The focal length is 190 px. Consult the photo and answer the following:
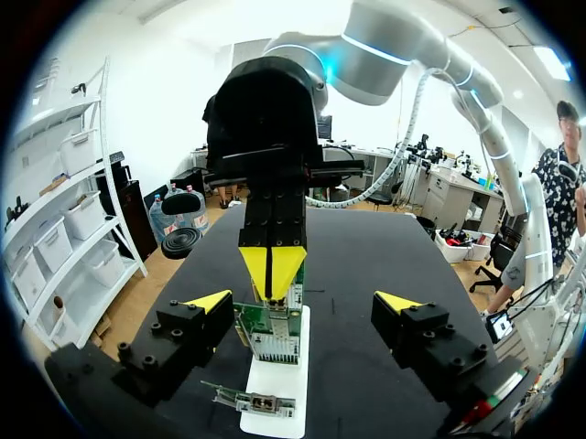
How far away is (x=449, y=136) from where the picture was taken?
217.1 cm

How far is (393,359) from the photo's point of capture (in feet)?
0.716

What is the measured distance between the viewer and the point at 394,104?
2265 millimetres

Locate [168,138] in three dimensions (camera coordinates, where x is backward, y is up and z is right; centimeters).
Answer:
(-183.7, 108.3, -170.1)

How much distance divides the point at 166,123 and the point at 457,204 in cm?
344.1

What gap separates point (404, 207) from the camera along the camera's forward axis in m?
2.583

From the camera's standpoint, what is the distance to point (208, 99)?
2.385 m

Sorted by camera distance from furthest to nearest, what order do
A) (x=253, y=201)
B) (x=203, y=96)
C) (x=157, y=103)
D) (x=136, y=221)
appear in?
(x=203, y=96)
(x=157, y=103)
(x=136, y=221)
(x=253, y=201)

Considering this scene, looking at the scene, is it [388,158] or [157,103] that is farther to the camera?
[388,158]

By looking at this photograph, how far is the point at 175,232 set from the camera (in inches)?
46.23

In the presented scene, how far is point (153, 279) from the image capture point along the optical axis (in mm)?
1237

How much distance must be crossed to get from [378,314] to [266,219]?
0.318 feet

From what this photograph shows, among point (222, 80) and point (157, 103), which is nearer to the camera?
point (157, 103)

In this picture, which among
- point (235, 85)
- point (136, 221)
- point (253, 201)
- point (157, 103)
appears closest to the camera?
point (235, 85)

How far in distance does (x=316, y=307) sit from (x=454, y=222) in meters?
2.018

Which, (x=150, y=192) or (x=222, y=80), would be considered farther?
(x=222, y=80)

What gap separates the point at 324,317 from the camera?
29.9 centimetres

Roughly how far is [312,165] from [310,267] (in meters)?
0.297

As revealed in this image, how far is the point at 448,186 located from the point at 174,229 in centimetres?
274.6

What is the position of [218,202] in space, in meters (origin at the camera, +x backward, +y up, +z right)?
(-2.596, 0.305, -1.207)

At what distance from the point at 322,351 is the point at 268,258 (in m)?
0.210

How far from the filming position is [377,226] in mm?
574

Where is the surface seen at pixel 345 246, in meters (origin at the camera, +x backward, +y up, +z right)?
(-0.481, -0.058, 0.112)
